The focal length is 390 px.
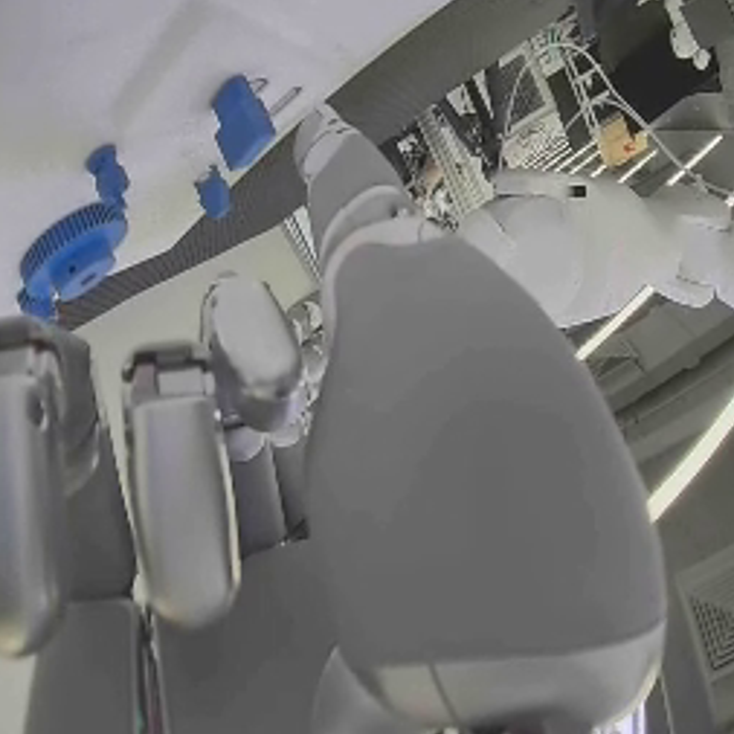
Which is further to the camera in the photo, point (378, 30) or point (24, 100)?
point (378, 30)

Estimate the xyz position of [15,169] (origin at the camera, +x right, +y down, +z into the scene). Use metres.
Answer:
(-0.114, -0.047, 0.089)

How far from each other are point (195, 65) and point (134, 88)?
0.93 inches

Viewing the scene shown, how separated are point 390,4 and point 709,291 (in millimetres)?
444

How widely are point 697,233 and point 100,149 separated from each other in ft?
1.699

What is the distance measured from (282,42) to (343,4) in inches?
1.15

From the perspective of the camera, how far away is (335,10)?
0.445 feet

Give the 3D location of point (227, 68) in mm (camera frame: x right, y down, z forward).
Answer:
(-55, -93, 130)

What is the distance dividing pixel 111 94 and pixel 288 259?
131.5cm

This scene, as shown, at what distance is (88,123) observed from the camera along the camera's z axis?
10.1 cm

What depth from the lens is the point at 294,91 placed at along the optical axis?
0.191 meters

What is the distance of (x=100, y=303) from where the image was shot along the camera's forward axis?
0.323 metres

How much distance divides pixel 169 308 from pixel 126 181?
3.904 feet

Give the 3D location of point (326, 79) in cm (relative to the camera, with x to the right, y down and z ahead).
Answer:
(-2.3, -13.4, 20.3)

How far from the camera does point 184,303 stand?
122.2 centimetres

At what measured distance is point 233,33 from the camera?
112 millimetres

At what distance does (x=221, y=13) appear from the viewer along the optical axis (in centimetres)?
9.8

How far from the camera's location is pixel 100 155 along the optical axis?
0.123 meters

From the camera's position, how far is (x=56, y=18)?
0.057 metres
